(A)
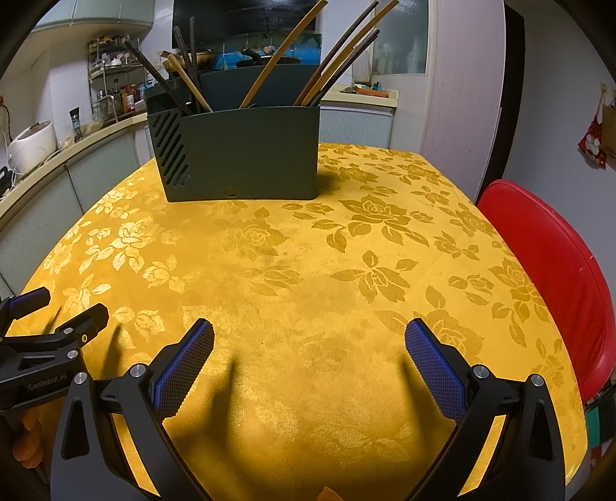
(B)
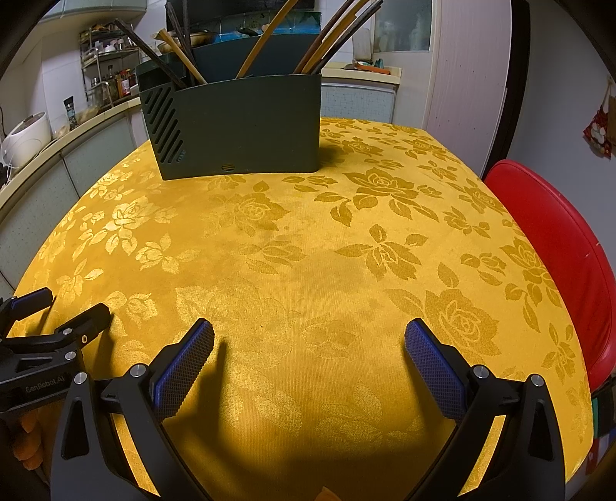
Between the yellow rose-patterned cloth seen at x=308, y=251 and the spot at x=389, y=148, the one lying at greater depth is the spot at x=389, y=148.
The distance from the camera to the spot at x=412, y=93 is 63 centimeters.
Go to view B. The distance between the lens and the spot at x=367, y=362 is 12 centimeters.
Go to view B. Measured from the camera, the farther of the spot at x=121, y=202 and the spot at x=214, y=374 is the spot at x=121, y=202.
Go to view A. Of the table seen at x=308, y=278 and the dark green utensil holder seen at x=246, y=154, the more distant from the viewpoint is the dark green utensil holder.
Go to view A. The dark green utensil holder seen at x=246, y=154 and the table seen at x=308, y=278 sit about 16 centimeters from each other.
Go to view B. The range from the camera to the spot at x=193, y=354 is 8 centimeters.
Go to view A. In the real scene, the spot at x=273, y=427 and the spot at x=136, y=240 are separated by 24 centimeters, point to point.
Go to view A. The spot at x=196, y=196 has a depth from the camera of 28 centimeters.
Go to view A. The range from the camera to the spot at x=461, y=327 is 15 centimeters.
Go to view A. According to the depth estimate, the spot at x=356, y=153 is 45 centimeters from the camera.
